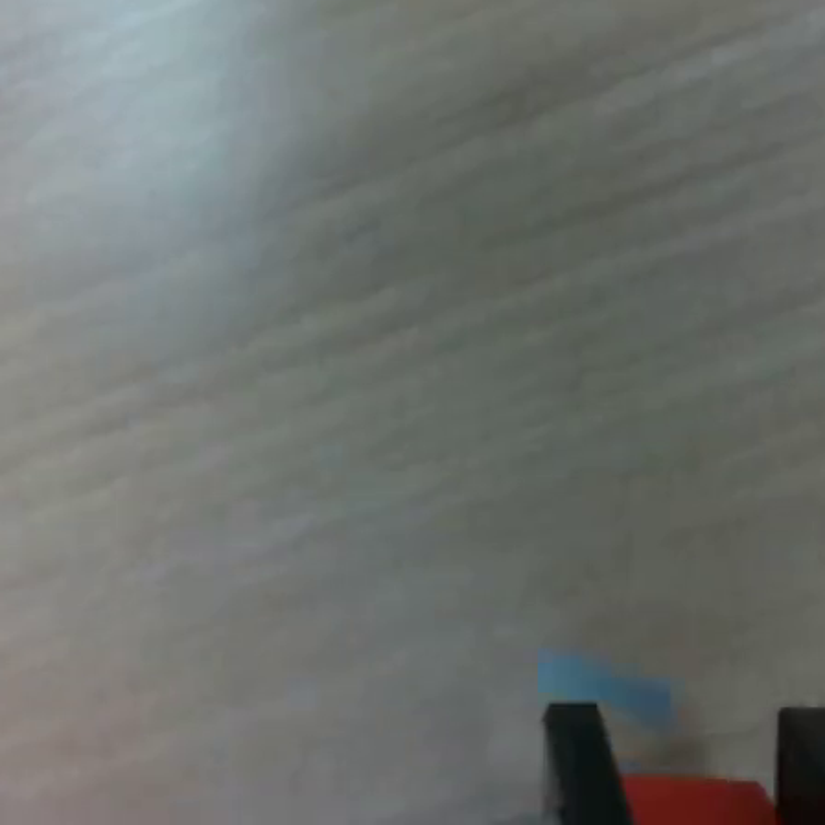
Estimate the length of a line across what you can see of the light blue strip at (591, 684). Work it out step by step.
Physical size ≈ 2.3 cm
Edge pixels: (538, 671), (671, 705)
Apparent size = √((671 - 538)² + (705 - 671)²) = 137 px
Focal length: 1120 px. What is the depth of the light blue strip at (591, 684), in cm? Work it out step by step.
Distance = focal length · physical size / apparent size = 1120 · 2.3 / 137 = 18.8 cm
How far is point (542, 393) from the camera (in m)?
0.181
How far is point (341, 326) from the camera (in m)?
0.183
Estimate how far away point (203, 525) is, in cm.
19.2
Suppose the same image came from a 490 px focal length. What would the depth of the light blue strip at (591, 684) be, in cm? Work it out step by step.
Distance = focal length · physical size / apparent size = 490 · 2.3 / 137 = 8.2 cm
